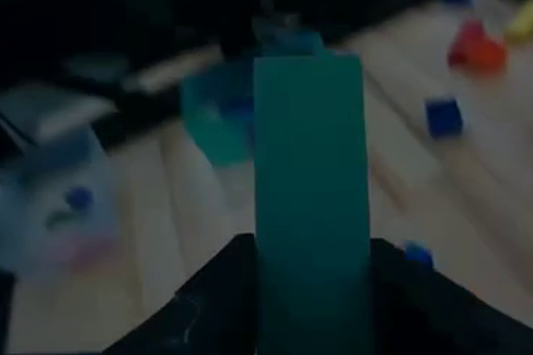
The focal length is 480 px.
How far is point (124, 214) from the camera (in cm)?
56.3
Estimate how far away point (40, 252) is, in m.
0.496
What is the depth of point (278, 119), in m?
0.099
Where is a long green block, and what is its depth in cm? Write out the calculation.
Location: (308, 215)
Endpoints: (256, 227), (369, 225)
Size in pixels = √((369 - 256)² + (227 - 225)²) = 113 px
True size ≈ 2.2 cm
Distance from the camera = focal length · true size / size in pixels = 480 · 2.2 / 113 = 9.3 cm
